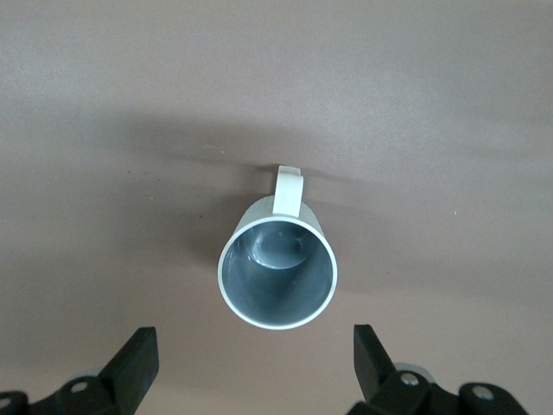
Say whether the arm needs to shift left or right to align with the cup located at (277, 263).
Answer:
I'm going with right.
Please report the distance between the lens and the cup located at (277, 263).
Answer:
That's 33.0 cm.
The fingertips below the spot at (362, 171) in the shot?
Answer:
Yes.
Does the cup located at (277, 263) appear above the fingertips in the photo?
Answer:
Yes.
